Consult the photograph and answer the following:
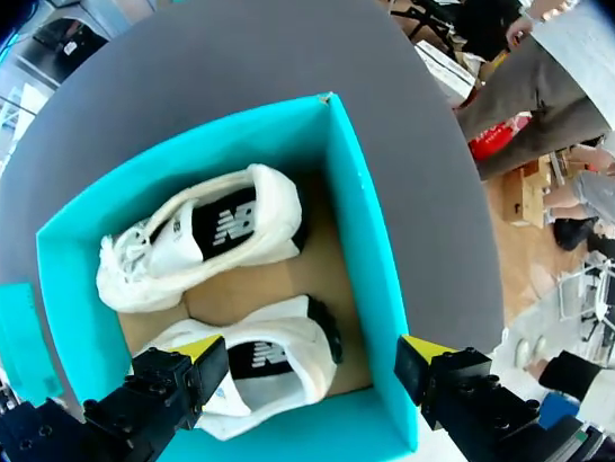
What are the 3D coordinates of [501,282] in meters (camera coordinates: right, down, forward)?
(0.305, 0.074, 0.276)

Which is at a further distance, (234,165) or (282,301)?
(282,301)

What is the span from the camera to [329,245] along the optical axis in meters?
0.276

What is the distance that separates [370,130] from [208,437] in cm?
44.8

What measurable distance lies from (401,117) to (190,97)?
0.321 metres

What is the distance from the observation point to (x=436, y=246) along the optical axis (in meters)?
0.281

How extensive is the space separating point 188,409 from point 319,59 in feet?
1.384

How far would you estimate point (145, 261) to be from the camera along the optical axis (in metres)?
0.189

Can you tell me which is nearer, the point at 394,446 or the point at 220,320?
the point at 394,446

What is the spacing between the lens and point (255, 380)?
8.47 inches

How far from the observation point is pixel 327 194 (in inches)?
11.07

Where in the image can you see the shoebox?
(366, 245)

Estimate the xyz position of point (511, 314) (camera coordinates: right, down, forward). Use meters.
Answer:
(1.285, 0.496, 1.011)

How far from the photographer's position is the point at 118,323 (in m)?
0.265

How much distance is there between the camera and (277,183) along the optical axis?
169 millimetres

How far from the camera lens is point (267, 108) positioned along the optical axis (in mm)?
150

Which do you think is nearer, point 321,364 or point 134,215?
point 321,364

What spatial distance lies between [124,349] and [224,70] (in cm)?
47.0
